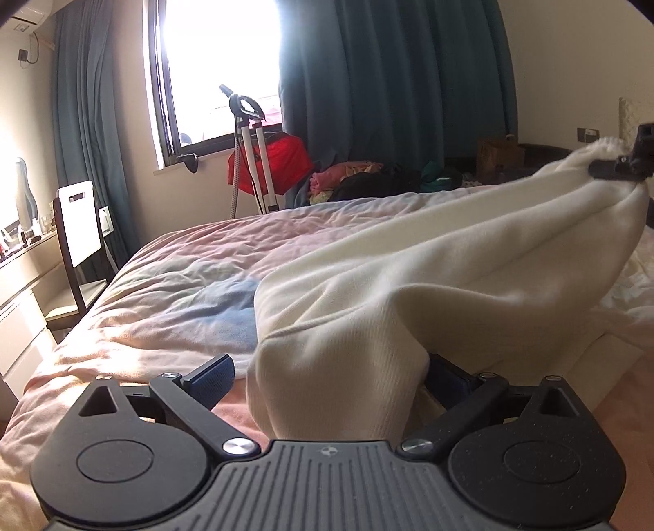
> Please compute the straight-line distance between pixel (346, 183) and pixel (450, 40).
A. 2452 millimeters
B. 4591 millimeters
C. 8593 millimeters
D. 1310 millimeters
D
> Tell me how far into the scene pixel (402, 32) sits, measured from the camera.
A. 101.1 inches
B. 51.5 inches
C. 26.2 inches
B
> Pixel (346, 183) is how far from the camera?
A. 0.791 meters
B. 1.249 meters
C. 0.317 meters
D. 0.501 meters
B
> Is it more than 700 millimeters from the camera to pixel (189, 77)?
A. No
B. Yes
B
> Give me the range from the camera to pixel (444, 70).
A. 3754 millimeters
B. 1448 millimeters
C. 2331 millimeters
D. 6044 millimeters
B
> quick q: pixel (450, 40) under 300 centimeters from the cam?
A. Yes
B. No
A
